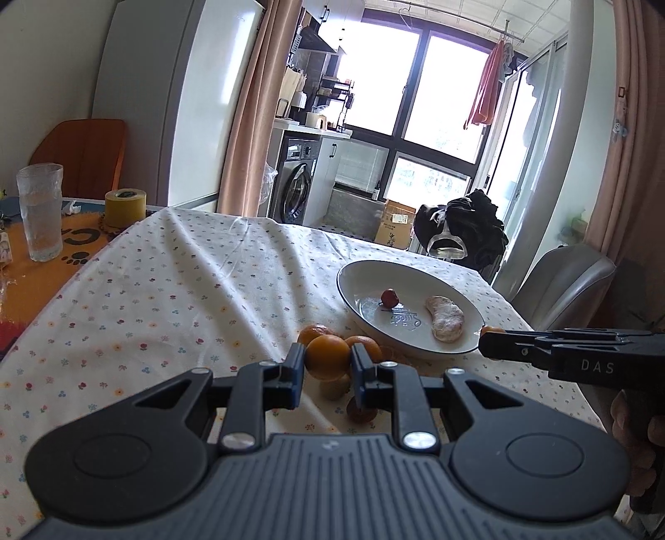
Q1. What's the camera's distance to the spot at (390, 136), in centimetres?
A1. It's 269.8 cm away.

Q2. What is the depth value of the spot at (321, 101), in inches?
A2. That's 104.8 in.

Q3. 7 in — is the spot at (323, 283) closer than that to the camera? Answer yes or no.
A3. no

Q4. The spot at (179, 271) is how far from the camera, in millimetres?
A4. 374 mm from the camera.

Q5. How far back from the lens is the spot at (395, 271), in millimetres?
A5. Maybe 469 mm.

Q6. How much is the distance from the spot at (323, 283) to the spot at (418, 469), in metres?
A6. About 0.399 m apart.

